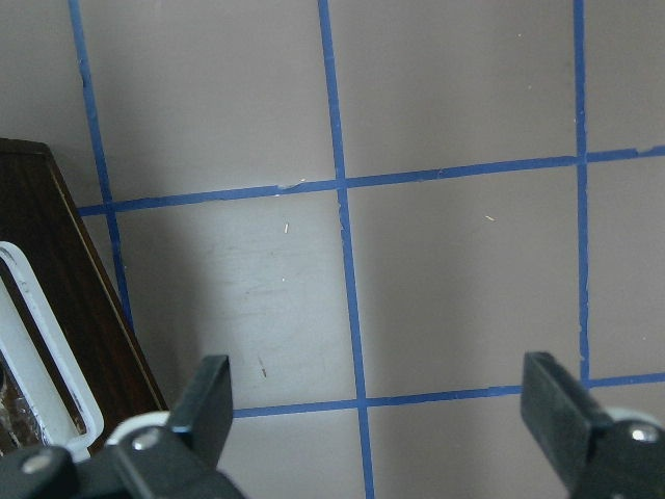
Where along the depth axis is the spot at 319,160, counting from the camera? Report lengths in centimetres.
~48.0 centimetres

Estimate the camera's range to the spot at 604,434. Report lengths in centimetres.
~10.6 centimetres

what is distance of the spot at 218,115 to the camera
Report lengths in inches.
~18.6 inches

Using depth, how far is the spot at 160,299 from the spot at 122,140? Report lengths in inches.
~6.5 inches

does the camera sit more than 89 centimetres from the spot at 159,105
no

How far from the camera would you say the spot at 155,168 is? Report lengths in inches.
~19.0 inches

